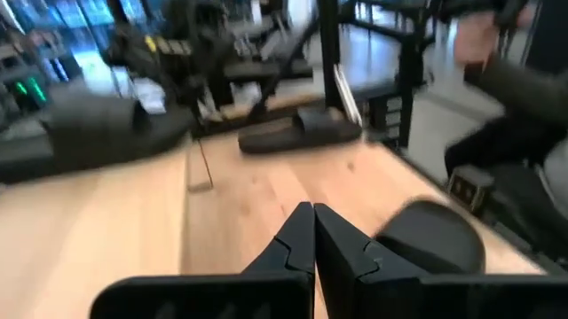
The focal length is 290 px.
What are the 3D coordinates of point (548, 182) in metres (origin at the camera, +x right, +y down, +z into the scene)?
(0.534, 0.042, 0.581)

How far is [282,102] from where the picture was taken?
79.2 centimetres

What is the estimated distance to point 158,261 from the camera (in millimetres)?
198

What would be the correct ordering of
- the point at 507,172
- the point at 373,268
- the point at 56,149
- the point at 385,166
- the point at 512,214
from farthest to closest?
1. the point at 507,172
2. the point at 385,166
3. the point at 512,214
4. the point at 56,149
5. the point at 373,268

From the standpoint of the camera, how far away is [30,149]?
1.003ft

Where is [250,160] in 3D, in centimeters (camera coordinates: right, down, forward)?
(-7.2, -0.3, 58.7)

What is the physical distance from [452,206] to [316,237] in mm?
397

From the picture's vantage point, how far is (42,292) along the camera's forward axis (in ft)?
0.61

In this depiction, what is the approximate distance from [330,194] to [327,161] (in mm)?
99

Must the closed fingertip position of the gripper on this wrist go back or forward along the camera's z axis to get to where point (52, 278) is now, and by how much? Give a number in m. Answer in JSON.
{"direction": "forward", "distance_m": 0.085}

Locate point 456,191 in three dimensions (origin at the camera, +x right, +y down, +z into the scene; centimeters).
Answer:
(23.4, 4.0, 39.1)

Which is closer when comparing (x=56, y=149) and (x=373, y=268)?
(x=373, y=268)

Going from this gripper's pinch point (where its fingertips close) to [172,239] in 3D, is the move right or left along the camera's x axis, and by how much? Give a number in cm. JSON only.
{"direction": "left", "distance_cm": 9.6}

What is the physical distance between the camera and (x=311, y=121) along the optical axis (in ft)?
1.89

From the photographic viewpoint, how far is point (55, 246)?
0.731 feet

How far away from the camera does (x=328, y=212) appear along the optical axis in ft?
0.31

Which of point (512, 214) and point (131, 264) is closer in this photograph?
point (131, 264)

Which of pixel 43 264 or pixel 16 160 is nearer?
pixel 43 264

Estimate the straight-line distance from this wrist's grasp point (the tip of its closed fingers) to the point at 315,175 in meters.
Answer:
0.41

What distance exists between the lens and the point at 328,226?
0.08 m

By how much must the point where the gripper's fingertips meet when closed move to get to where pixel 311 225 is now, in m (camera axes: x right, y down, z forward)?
(-0.003, -0.001, -0.026)

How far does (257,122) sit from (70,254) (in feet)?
1.78

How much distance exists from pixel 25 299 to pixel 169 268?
0.300ft

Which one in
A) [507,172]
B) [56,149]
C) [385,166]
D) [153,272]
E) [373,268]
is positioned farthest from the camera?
[507,172]

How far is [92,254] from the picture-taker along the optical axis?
21.0cm

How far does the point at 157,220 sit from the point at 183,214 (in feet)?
0.07

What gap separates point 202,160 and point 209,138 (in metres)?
0.11
